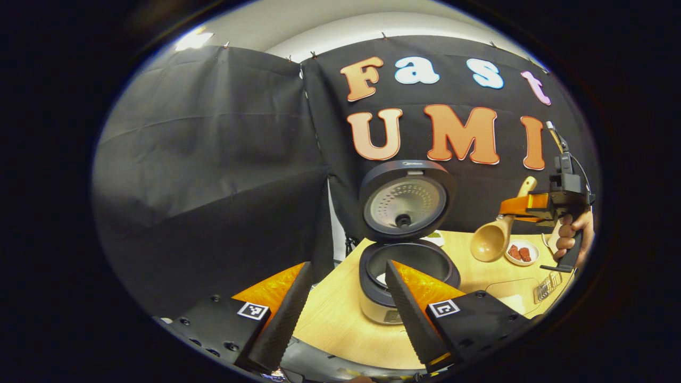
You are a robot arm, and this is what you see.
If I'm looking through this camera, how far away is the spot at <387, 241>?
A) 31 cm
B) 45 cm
B)
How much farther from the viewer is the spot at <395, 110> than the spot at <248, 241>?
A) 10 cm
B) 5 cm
A)
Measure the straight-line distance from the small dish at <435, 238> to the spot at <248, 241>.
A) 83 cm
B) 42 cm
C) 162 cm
A)
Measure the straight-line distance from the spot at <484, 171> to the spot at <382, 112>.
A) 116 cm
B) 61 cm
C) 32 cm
B)
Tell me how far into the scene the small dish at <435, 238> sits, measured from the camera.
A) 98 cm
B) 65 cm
B)
